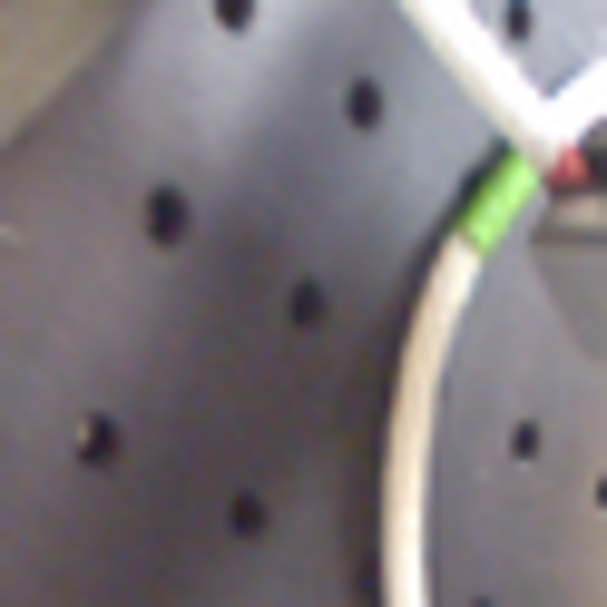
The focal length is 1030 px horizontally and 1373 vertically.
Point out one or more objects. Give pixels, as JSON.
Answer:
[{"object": "green-yellow band", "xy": [494, 200]}]

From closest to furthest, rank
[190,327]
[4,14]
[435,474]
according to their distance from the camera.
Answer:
[4,14]
[190,327]
[435,474]

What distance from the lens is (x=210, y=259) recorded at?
5.49 inches

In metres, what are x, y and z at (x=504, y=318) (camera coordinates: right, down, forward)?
(0.033, 0.002, 0.170)

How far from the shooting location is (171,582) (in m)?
0.139

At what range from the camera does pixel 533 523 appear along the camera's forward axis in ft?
0.578

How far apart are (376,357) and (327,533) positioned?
0.021m

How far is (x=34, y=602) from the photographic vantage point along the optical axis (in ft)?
0.420

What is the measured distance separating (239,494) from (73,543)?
28 mm

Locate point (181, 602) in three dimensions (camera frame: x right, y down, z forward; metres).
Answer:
(-0.017, 0.031, 0.140)

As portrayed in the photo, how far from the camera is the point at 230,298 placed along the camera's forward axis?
14.1 centimetres

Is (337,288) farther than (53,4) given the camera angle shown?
Yes

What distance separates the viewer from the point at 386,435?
0.516 ft

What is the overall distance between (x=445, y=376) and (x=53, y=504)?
0.215 feet

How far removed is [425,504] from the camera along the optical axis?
0.534ft

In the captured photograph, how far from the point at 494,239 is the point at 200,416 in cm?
5.1

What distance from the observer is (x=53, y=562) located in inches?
5.09

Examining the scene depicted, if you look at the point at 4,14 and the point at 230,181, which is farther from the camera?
the point at 230,181
